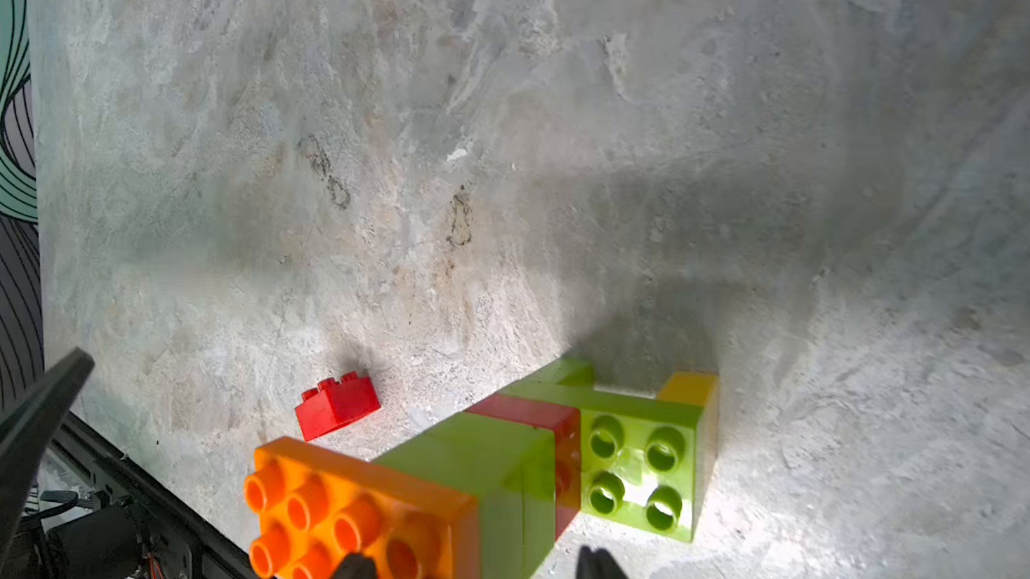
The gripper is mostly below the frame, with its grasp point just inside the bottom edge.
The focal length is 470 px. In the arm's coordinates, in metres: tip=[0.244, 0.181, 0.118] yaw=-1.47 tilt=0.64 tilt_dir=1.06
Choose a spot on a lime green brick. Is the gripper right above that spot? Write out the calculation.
Lime green brick: pixel (638, 436)
Where the gripper would land: (469, 577)
Offset right in the picture ≈ 0.020 m
Offset up in the picture ≈ 0.013 m
Picture right, in the arm's axes = (cos(yaw), sin(yaw)) = (cos(-1.47), sin(-1.47)) = (0.101, -0.995)
Picture up, in the arm's axes = (-sin(yaw), cos(yaw)) = (0.995, 0.101)
Move = offset right * picture right + offset up * picture up = 0.020 * (0.101, -0.995) + 0.013 * (0.995, 0.101) = (0.015, -0.019) m
Goal = tip + move = (0.244, 0.181) + (0.015, -0.019) = (0.259, 0.162) m
Distance to move = sqrt(0.015^2 + (-0.019)^2) = 0.024 m
Lined up (within 0.02 m)? 0.024 >= 0.02, so no
